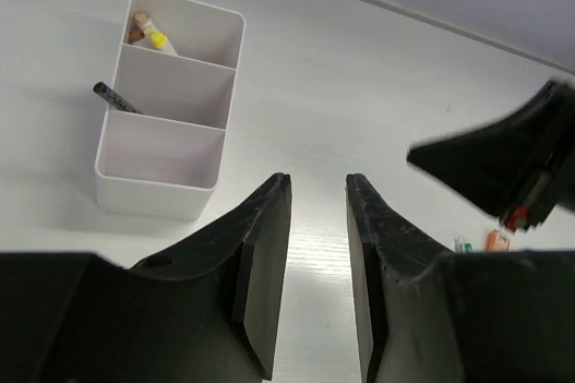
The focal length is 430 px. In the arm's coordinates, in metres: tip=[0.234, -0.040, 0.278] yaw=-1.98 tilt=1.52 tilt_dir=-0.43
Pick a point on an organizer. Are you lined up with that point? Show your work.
Organizer: pixel (159, 155)
Going straight down, the gripper lands at: (194, 331)
Error right in the picture ≈ -0.061 m
Error up in the picture ≈ 0.135 m
Picture right, in the arm's axes = (cos(yaw), sin(yaw)) = (cos(-1.98), sin(-1.98)) = (-0.398, -0.917)
Picture up, in the arm's axes = (-sin(yaw), cos(yaw)) = (0.917, -0.398)
Move = error right × picture right + error up × picture up = -0.061 × (-0.398, -0.917) + 0.135 × (0.917, -0.398) = (0.148, 0.002) m
New position = tip + move = (0.234, -0.040) + (0.148, 0.002) = (0.382, -0.038) m
Distance to move = √(0.148² + 0.002²) = 0.148 m
Lined up (within 0.02 m)? 0.148 ≥ 0.02, so no
